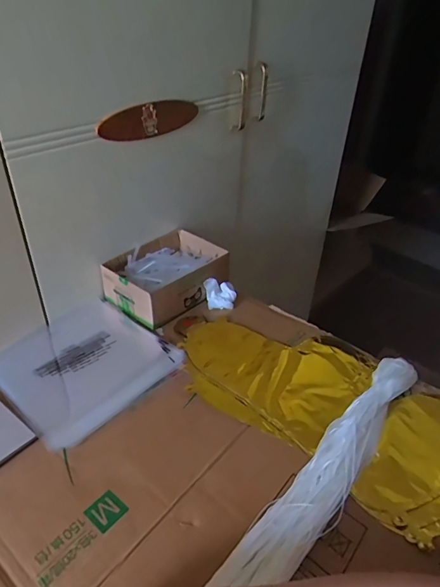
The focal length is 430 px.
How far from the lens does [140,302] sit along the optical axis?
0.657 m

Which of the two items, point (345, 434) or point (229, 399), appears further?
point (229, 399)

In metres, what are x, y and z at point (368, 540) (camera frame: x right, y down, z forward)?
(0.152, 0.253, 0.435)

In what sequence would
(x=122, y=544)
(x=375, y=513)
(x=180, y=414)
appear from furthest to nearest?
(x=180, y=414) > (x=375, y=513) > (x=122, y=544)

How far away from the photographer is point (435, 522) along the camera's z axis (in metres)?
0.456

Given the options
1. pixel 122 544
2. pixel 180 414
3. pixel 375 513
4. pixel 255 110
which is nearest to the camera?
pixel 122 544

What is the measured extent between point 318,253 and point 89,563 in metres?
1.324

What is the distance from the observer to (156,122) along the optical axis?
665 mm

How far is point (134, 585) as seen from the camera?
1.265ft

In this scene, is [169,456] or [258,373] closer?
[169,456]

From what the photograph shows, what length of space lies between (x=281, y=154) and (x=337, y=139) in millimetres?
227

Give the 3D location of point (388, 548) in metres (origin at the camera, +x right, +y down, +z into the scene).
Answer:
(0.172, 0.258, 0.432)

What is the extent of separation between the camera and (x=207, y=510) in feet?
1.463

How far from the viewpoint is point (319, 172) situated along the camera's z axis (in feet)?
4.547

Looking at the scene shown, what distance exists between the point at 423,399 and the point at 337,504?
0.769 feet

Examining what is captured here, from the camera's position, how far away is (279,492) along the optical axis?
0.470 m

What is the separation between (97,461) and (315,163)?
115.9cm

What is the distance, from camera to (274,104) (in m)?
1.385

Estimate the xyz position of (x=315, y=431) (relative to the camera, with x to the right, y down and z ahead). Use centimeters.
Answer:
(11.8, 17.1, 52.7)

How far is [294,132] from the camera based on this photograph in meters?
1.400

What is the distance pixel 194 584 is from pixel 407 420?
0.331 metres

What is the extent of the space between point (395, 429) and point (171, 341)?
1.098 feet

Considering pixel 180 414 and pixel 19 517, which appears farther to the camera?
pixel 180 414
